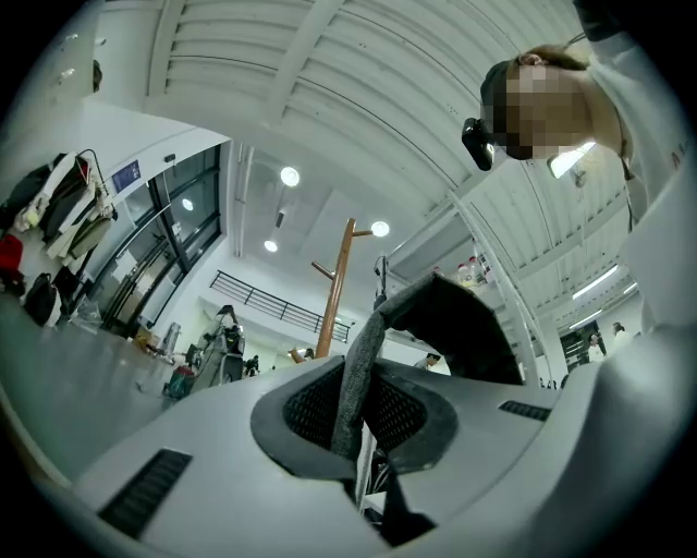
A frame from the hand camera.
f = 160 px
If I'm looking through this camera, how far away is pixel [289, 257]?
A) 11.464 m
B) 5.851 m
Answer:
B
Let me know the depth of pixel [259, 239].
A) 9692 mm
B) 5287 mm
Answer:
B
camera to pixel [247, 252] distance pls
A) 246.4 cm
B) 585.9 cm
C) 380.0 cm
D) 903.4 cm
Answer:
B
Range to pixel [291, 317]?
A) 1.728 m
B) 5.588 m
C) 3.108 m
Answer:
B
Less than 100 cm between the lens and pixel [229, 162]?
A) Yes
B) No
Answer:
B
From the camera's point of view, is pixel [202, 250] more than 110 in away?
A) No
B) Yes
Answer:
B
